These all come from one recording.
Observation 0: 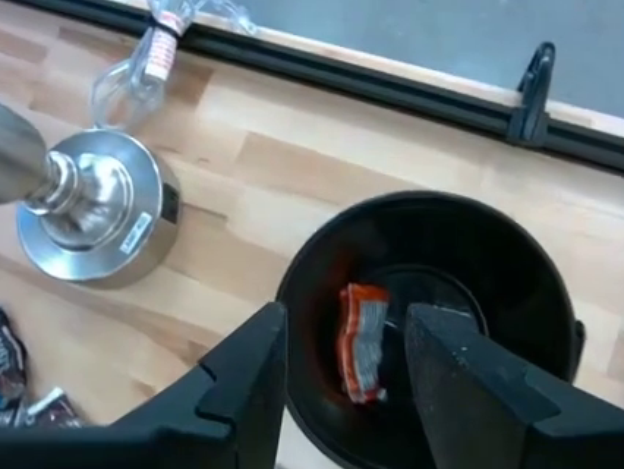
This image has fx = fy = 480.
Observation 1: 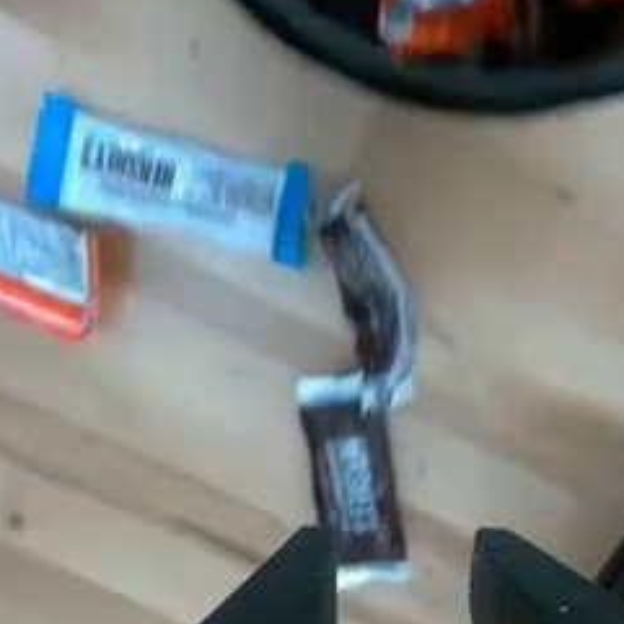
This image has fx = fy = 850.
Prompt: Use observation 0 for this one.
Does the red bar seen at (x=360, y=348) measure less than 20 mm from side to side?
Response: no

